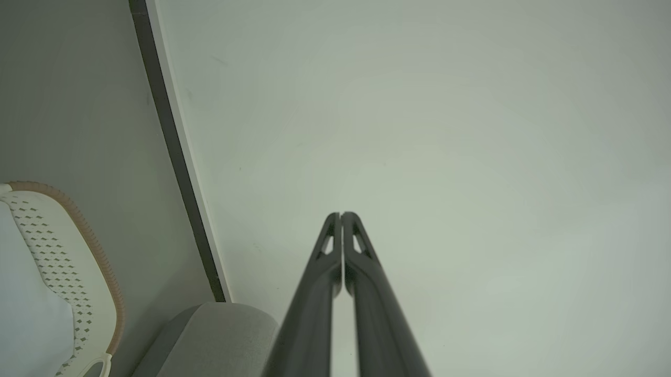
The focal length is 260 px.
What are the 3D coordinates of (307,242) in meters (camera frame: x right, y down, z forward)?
(-0.093, 0.141, 0.849)

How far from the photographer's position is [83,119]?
46.7 centimetres

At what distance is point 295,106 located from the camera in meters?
0.65

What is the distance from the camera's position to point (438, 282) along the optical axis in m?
0.91

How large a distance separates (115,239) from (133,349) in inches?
11.17

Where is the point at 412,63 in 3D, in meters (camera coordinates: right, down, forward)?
(0.178, -0.322, 0.593)

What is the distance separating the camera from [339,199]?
77.1cm

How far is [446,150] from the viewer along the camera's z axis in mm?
686

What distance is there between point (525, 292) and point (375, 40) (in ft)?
3.25

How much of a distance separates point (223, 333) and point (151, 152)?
0.50m

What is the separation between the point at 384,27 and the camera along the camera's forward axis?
0.56 meters

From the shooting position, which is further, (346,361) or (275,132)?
(346,361)

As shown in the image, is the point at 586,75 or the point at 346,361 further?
the point at 346,361

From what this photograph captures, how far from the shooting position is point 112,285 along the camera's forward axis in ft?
1.26

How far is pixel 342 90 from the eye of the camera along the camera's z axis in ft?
2.06

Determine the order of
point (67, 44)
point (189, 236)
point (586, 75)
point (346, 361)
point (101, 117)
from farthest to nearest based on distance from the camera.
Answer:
point (346, 361) > point (189, 236) > point (586, 75) > point (101, 117) > point (67, 44)

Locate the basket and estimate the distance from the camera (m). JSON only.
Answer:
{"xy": [78, 261], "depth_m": 0.358}

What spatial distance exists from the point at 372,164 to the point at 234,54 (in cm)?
43.9
